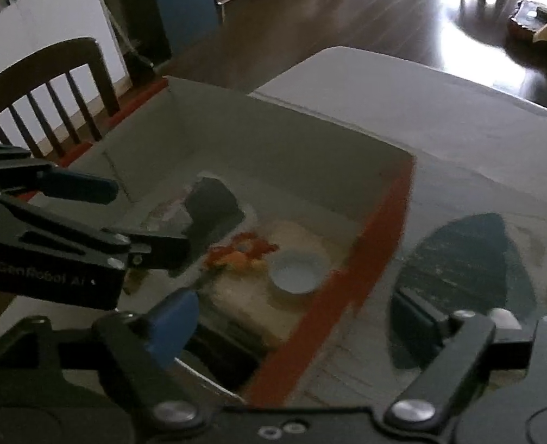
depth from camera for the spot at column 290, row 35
The distance from the camera to the spot at column 290, row 35 comes out to 2.23 m.
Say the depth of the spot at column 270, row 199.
The spot at column 270, row 199 sits 0.42 m from the camera.
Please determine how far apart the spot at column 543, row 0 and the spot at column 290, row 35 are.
The spot at column 290, row 35 lies at a distance from the spot at column 543, row 0 of about 1.95 m.
